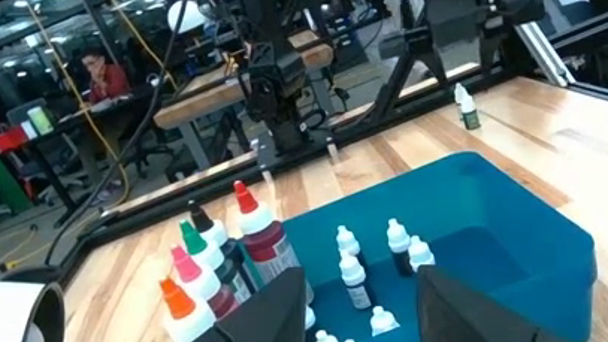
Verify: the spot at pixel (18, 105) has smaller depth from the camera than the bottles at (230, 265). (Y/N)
N
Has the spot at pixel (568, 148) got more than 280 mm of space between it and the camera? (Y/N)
Y
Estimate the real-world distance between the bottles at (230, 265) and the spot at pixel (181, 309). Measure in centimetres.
5.6 cm
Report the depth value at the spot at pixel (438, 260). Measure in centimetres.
39.8 cm
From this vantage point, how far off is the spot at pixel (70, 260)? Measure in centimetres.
69.9 cm
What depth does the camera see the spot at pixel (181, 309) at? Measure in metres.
0.316 m
